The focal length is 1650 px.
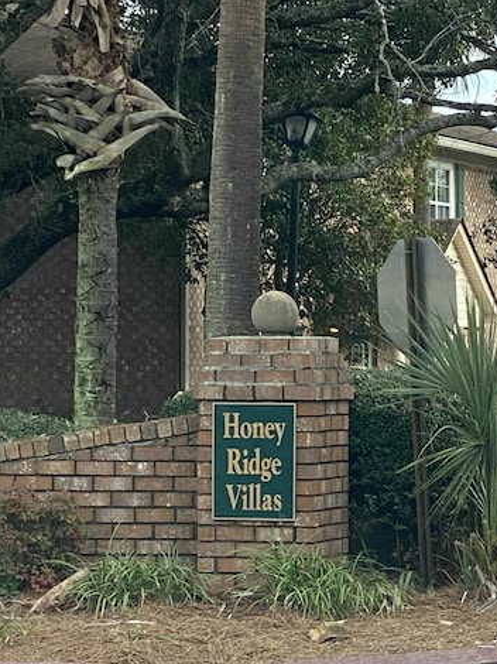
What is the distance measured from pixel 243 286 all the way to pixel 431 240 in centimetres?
186

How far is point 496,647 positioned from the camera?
928 cm

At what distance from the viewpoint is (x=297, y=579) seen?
10430mm

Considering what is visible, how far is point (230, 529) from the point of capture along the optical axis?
35.7ft

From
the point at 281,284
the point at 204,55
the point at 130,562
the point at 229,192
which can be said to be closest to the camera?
the point at 130,562

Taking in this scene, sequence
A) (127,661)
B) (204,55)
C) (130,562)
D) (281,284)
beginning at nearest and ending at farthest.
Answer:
(127,661), (130,562), (204,55), (281,284)

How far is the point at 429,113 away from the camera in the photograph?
913 inches

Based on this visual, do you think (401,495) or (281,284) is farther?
(281,284)

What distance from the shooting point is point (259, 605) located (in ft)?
34.1

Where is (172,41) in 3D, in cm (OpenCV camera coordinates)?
(-85, -325, 1836)

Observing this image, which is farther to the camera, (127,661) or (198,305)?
(198,305)

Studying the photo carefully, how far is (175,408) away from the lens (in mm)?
13121

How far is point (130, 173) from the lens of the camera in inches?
802

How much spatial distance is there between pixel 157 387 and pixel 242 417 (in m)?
15.2

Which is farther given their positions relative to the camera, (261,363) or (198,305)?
(198,305)

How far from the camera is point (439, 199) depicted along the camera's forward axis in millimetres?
32075

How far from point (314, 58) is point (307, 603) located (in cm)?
1170

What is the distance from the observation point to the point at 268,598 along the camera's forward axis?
10346 millimetres

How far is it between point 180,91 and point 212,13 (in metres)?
1.00

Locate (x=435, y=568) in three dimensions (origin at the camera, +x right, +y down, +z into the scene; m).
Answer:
(1.28, 1.62, 11.33)

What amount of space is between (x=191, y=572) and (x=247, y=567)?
14.5 inches

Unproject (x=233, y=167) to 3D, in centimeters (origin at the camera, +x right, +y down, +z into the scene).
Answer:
(-12, -128, 1277)

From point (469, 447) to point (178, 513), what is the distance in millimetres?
2009
